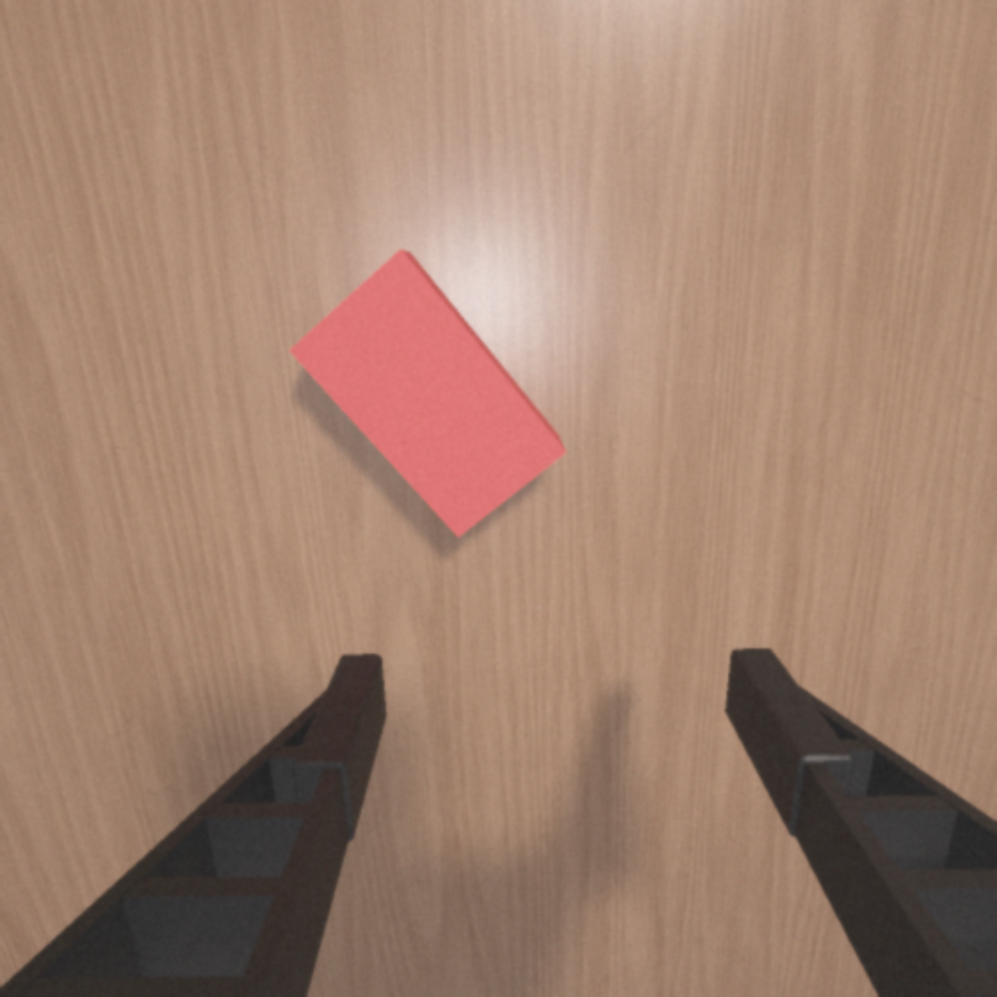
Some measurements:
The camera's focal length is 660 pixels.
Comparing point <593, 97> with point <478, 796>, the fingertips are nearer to point <478, 796>.
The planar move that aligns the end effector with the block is 3cm to the left and 6cm up.
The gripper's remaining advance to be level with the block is 4cm.
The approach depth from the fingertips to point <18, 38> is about 6cm.
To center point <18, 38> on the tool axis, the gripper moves 13cm to the left and 14cm up.
